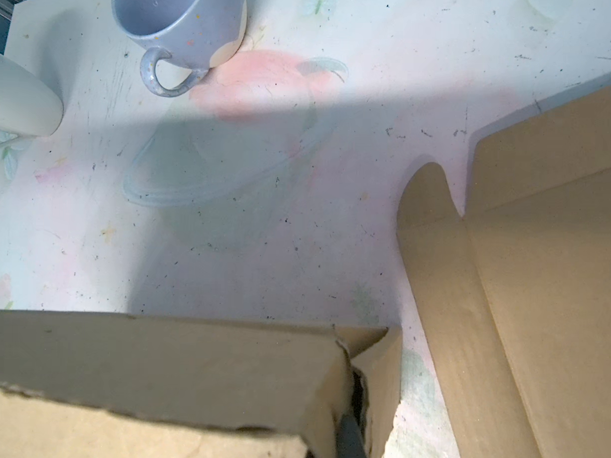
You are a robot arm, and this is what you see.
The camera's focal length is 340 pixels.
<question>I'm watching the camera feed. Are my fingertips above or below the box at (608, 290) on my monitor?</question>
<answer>Below</answer>
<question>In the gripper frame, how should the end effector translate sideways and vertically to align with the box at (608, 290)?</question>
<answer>Right: 17.8cm, down: 3.6cm</answer>
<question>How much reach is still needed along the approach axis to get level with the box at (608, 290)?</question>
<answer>Approx. 11.6cm</answer>
